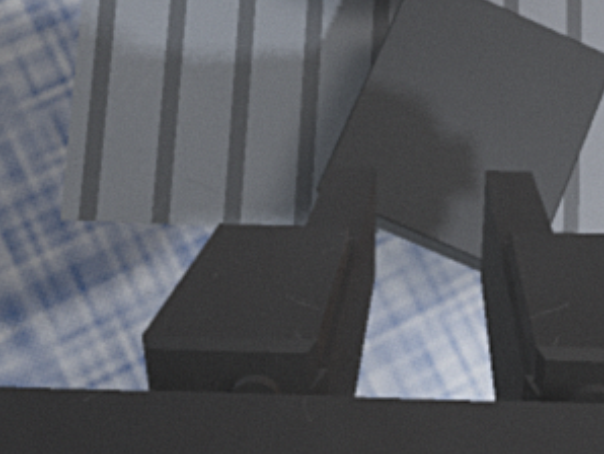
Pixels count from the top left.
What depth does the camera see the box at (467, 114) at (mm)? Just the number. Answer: 222
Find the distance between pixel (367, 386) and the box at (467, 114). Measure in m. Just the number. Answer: 0.121
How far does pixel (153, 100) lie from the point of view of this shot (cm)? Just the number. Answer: 29.8
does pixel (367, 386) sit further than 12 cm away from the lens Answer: Yes.
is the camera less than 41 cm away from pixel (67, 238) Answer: Yes.
